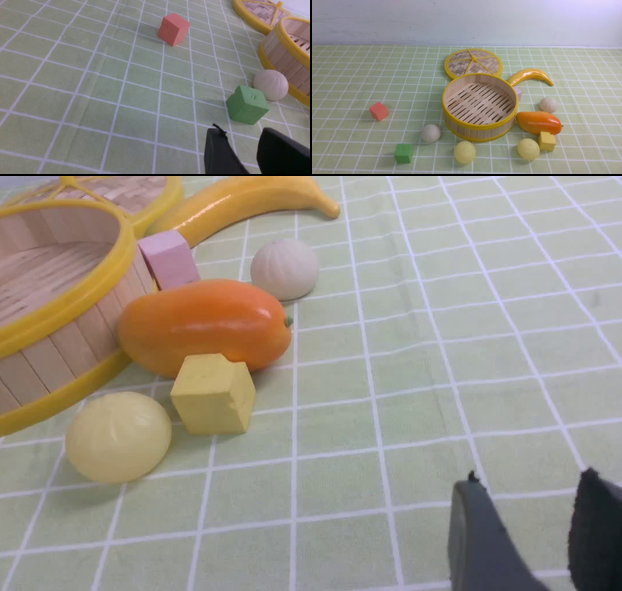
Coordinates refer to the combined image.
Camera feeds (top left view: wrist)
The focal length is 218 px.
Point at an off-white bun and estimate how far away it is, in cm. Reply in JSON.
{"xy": [270, 85], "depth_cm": 33.0}
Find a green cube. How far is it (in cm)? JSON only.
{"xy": [246, 105], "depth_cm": 26.8}
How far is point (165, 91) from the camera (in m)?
0.287
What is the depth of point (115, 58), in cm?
30.0
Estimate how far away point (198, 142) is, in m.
0.249
